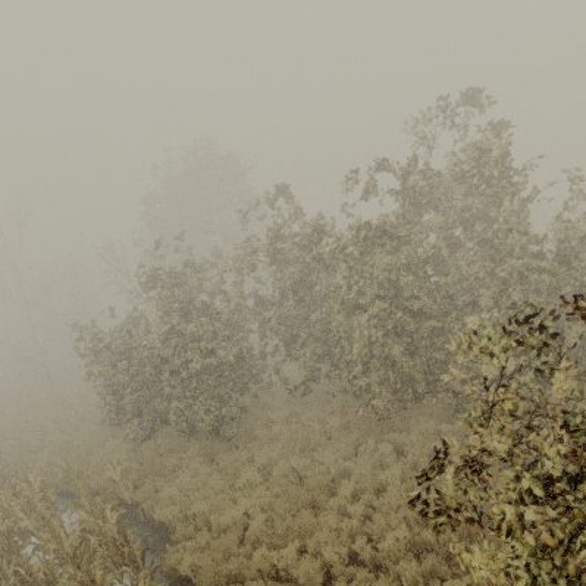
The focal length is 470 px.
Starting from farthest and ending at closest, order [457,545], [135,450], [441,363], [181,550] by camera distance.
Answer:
[135,450] → [441,363] → [181,550] → [457,545]

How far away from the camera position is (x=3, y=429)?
25.4 meters

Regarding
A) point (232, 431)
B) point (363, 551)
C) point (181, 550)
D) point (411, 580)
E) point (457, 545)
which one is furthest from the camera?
point (232, 431)

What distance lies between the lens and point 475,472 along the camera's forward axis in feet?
12.8

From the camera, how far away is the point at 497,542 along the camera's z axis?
736cm

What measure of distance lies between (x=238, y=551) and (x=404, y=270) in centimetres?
732

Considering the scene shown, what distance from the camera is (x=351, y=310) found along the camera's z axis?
13532 millimetres

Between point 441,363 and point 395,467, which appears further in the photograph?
point 441,363

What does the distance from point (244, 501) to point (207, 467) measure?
2.76 metres

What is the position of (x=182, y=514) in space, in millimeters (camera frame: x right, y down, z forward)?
(-2731, 5478, 10932)

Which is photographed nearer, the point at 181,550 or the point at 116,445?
the point at 181,550

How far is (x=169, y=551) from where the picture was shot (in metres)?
9.32

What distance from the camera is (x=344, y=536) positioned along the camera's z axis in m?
8.22

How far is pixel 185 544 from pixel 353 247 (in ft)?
25.0

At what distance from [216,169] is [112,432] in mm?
21765

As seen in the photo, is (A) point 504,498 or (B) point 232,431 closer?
(A) point 504,498

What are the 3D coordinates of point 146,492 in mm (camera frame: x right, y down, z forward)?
(-4148, 5631, 12457)

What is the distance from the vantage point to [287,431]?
45.9 ft

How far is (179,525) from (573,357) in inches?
389

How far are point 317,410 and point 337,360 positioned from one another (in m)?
1.86

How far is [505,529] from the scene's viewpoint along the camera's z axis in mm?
2910

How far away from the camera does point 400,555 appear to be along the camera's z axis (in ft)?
25.1
